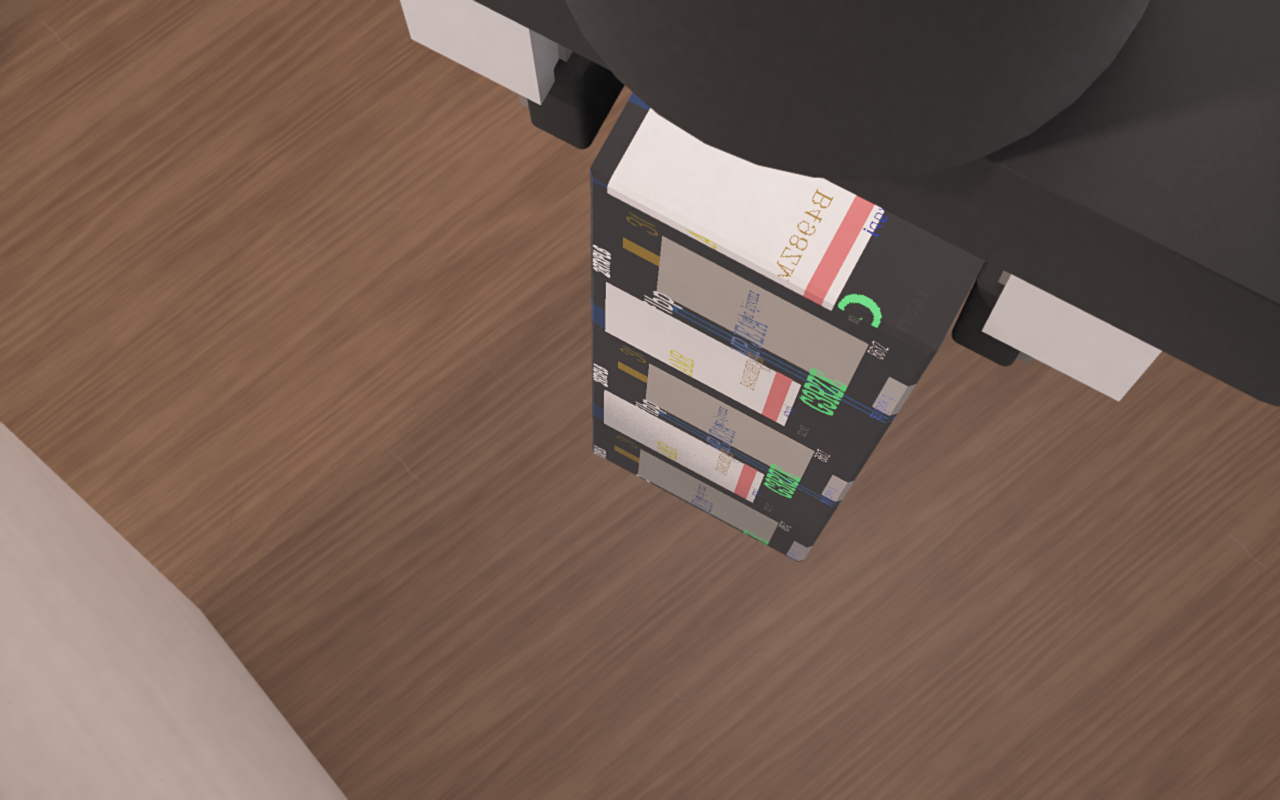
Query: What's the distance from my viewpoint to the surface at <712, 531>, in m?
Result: 1.6 metres.
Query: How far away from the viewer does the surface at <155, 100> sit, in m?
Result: 1.6 metres.
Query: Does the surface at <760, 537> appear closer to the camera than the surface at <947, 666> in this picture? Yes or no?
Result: Yes.
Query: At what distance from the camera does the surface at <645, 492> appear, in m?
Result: 1.6 metres.
